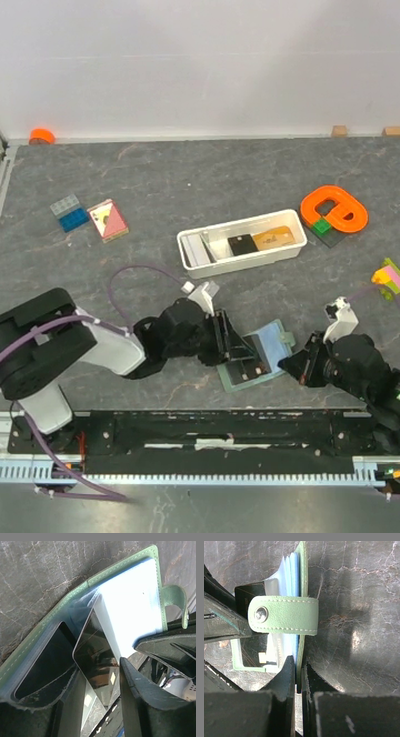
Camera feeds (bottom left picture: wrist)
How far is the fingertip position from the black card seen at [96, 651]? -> It's 1.5 cm.
